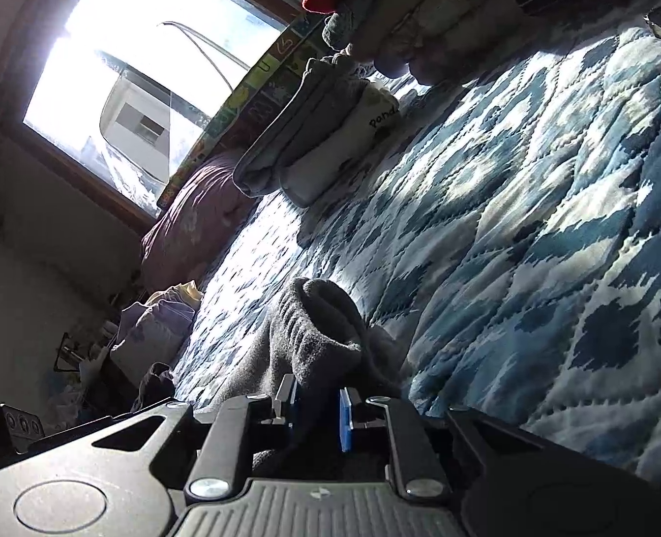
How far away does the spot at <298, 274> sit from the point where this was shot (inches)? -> 15.0 in
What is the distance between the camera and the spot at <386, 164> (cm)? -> 36.1 cm
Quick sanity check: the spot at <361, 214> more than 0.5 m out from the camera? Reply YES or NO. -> NO
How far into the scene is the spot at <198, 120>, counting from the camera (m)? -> 1.737 m
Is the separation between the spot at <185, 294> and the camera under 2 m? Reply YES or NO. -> YES
